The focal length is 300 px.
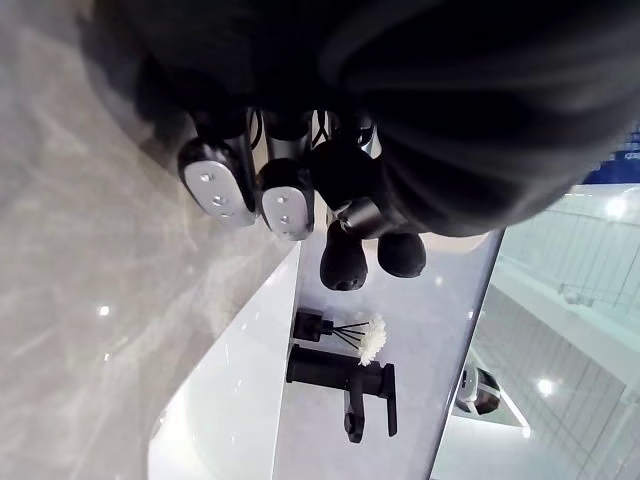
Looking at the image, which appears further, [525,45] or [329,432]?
[329,432]

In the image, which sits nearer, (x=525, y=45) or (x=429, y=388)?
(x=525, y=45)

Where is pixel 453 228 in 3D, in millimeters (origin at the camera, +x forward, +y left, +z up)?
(66, -27, 5)

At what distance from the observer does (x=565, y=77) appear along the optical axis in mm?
38

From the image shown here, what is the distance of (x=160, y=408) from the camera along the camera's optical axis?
0.267 feet

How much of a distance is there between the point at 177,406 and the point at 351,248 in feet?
1.140

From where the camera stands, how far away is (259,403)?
39.2 centimetres

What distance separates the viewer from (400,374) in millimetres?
502

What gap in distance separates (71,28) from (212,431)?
44.4 cm

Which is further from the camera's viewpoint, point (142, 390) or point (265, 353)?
point (265, 353)

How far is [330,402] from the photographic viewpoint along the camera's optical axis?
515 millimetres

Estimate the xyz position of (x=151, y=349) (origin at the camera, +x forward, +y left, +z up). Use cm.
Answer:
(7.3, 4.3, -2.4)

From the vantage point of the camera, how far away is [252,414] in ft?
1.289

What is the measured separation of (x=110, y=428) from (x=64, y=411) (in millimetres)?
16

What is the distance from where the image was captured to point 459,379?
0.498 metres

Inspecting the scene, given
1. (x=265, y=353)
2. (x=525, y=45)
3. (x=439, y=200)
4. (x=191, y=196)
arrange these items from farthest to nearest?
(x=265, y=353) > (x=191, y=196) > (x=439, y=200) > (x=525, y=45)

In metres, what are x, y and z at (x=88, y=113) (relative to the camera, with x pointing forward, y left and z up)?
(0.045, 0.037, 0.021)

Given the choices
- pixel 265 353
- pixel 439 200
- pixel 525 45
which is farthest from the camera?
pixel 265 353

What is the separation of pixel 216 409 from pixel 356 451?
0.970ft

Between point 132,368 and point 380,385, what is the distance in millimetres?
424

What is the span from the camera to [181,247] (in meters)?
0.080

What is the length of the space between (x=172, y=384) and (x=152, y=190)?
0.057 metres

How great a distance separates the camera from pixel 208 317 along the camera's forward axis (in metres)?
0.106
